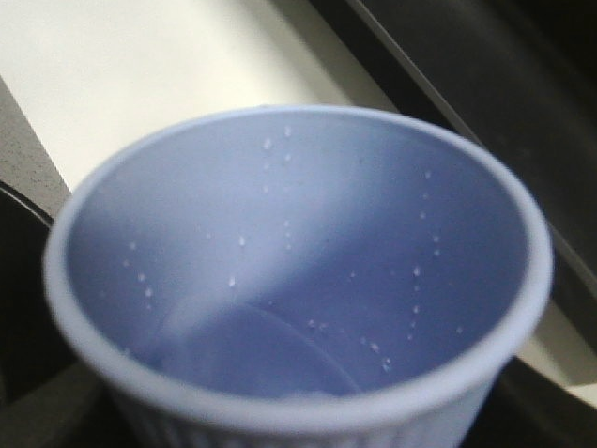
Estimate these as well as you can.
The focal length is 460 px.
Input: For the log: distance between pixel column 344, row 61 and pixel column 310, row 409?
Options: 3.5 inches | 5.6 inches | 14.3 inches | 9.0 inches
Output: 14.3 inches
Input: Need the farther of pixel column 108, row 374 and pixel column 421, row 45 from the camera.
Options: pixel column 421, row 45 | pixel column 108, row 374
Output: pixel column 421, row 45
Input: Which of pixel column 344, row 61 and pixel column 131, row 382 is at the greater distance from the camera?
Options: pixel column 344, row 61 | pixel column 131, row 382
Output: pixel column 344, row 61
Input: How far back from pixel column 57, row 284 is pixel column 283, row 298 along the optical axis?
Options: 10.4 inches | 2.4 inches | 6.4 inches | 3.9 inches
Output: 2.4 inches
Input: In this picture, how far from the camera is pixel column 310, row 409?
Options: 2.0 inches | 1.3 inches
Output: 2.0 inches
